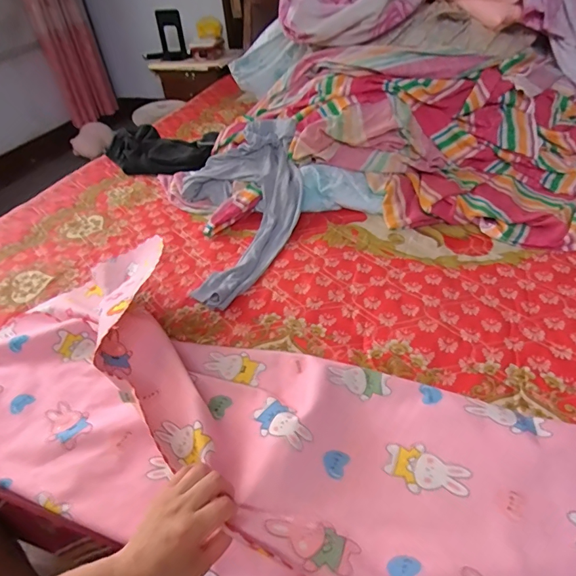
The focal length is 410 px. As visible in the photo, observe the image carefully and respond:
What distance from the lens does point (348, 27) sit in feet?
3.377

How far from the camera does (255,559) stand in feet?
1.426

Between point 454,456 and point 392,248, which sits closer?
point 454,456

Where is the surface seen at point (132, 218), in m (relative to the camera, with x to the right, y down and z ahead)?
(-0.400, -0.179, 1.047)

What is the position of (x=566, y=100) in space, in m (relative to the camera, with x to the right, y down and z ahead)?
(0.727, -0.489, 1.064)

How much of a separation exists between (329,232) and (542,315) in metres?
0.443

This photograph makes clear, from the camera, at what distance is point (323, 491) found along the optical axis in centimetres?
47.3

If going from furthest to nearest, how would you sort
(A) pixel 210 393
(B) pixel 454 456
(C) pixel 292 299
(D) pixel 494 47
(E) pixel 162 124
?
(E) pixel 162 124 → (D) pixel 494 47 → (C) pixel 292 299 → (A) pixel 210 393 → (B) pixel 454 456

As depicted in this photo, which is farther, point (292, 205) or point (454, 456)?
point (292, 205)

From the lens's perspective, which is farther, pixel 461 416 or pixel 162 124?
pixel 162 124

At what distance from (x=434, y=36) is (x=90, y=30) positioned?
1974mm

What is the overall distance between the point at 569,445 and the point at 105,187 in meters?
1.219

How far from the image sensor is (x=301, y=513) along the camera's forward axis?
446mm

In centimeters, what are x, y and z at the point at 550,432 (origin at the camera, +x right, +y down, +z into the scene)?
(32.6, 18.0, 50.6)

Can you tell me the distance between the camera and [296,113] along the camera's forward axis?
3.518ft

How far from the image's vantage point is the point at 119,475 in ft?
1.704

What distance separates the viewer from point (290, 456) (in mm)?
490

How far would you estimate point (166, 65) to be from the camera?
2.100 metres

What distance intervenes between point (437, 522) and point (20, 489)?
0.504 metres

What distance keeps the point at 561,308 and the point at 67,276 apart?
957mm

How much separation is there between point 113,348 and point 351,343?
1.204 ft

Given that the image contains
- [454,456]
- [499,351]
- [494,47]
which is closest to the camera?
[454,456]

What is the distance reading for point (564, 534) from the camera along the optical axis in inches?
16.45
